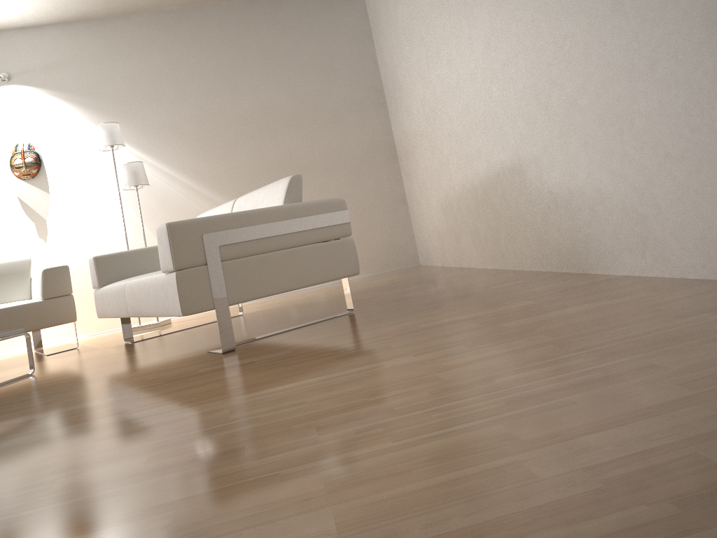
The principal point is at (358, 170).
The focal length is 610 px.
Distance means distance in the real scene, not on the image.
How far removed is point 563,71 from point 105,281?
116 inches

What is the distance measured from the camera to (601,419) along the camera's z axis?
0.97 metres

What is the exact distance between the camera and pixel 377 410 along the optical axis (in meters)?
1.27

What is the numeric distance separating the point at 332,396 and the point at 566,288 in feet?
4.35

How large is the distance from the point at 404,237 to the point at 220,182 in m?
1.78

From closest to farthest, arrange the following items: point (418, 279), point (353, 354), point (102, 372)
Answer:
point (353, 354), point (102, 372), point (418, 279)

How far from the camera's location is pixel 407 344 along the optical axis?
6.34 feet

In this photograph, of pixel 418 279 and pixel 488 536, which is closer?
pixel 488 536

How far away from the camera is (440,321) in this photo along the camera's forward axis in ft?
7.35

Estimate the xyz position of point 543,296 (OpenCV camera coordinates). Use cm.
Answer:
(71, 48, 235)

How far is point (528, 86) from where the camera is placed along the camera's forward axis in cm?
300

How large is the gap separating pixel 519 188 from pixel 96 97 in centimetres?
399

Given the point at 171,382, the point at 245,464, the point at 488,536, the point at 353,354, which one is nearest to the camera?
the point at 488,536

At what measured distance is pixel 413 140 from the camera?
522 centimetres

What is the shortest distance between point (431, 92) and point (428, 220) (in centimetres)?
122

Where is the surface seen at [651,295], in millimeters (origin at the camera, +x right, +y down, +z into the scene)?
(916, 391, 1917)

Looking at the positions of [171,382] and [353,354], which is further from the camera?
[171,382]

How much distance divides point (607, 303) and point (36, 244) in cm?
489

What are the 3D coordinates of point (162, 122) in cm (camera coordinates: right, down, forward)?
(-179, -44, 558)

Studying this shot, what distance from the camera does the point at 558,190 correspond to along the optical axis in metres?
2.88

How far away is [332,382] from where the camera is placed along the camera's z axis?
1.61 meters

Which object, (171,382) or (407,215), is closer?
(171,382)

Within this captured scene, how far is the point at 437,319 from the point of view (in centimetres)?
230
